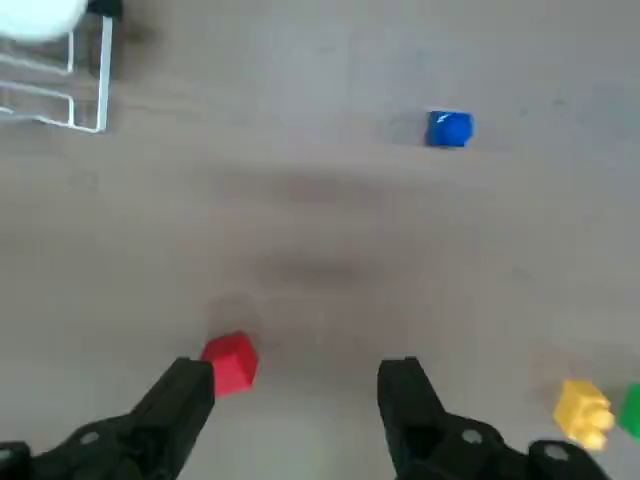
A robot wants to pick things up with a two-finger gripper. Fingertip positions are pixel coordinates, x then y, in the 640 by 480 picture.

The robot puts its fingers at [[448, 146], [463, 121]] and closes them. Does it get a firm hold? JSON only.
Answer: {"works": false, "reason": "too_narrow"}

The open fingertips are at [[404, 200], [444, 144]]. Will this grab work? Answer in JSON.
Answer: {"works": false, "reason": "finger_hits_object"}

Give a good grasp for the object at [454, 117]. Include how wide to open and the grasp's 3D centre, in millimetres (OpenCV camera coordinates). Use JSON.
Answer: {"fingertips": [[450, 102], [452, 152]], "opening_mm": 48, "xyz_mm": [126, -114, 378]}

